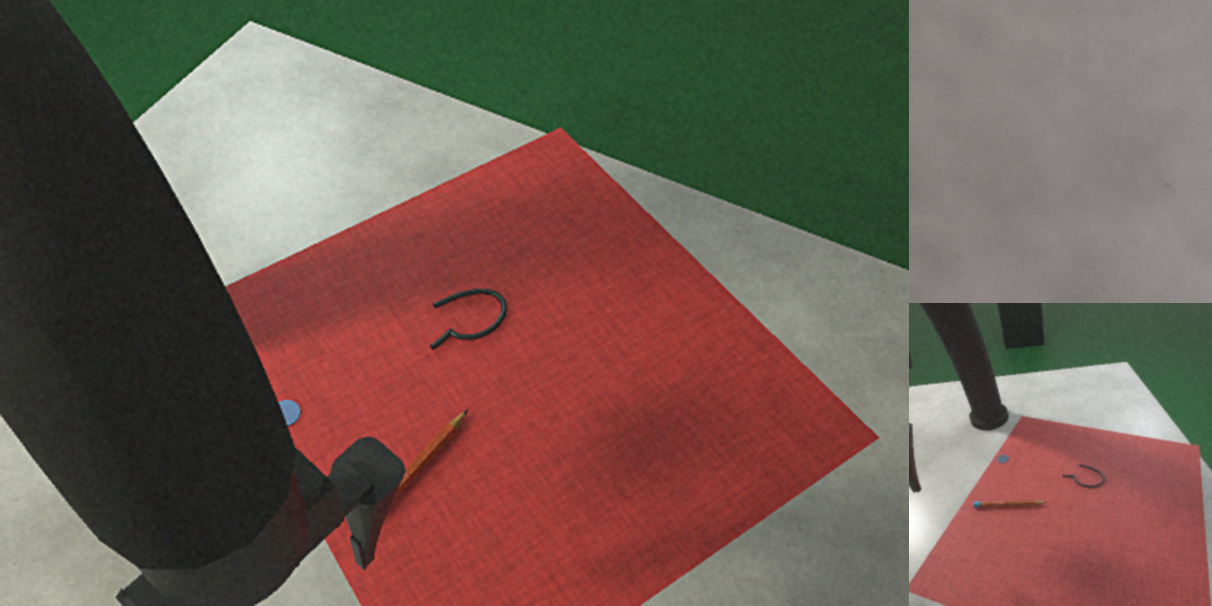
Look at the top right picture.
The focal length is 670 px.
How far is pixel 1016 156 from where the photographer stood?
0.256 m

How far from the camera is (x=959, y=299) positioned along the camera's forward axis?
283 mm

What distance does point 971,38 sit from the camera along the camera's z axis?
24.6 cm

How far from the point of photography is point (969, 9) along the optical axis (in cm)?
24.3
